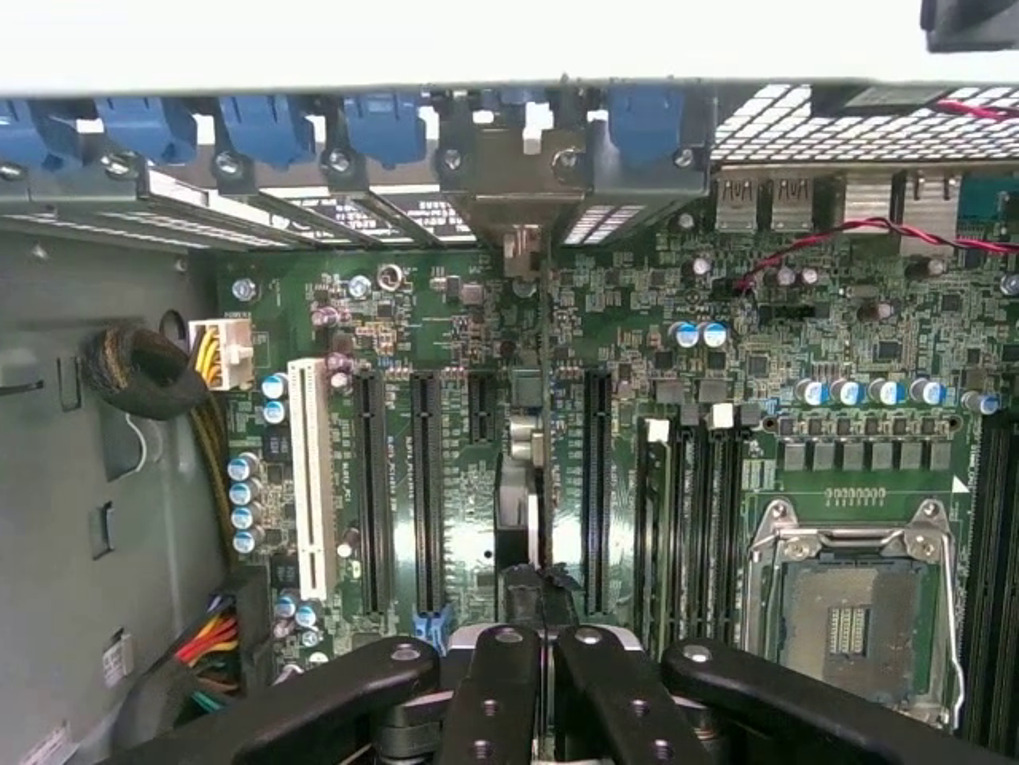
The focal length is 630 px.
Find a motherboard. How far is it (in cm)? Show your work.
Position in the image: (744, 461)
Edge pixels: (226, 409), (980, 477)
Size in pixels = √((980 − 226)² + (477 − 409)²) = 757 px
True size ≈ 27.6 cm
Distance from the camera = focal length × true size ÷ size in pixels = 630 × 27.6 ÷ 757 = 23.0 cm
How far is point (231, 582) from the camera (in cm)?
22.3
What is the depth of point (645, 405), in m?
0.225
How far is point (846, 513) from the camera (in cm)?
22.9
